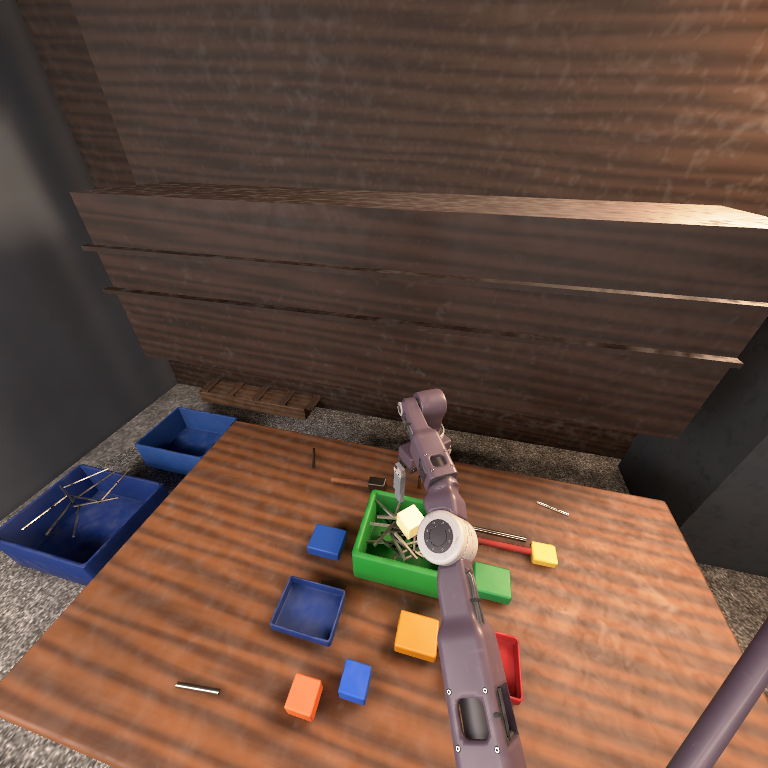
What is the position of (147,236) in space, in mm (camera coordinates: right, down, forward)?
(-852, -531, 1198)

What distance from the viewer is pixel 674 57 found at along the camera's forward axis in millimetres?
987

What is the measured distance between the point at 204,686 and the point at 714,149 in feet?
6.823

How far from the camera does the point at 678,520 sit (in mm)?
1598

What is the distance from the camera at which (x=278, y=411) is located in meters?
2.529

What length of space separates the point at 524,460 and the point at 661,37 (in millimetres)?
1977

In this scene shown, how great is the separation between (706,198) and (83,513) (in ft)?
10.379

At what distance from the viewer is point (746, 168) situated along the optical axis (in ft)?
3.553

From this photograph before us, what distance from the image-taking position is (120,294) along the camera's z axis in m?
1.290

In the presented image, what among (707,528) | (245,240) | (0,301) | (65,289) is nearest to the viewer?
(245,240)

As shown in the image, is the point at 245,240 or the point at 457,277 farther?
the point at 245,240

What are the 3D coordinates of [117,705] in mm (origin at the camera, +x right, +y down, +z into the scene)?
(-580, 699, 723)

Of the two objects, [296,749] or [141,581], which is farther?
[141,581]

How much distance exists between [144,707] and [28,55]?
2806 millimetres

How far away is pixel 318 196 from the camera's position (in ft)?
3.829

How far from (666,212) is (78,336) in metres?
2.938

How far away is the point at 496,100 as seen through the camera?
1131 millimetres

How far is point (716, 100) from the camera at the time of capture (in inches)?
39.97

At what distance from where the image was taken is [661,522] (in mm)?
1097

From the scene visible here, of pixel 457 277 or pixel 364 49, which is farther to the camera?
pixel 364 49

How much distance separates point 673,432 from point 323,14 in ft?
6.060

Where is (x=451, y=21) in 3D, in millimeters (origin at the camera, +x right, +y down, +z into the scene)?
(213, -1146, 1052)

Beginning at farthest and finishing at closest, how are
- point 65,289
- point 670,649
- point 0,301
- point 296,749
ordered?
point 65,289, point 0,301, point 670,649, point 296,749
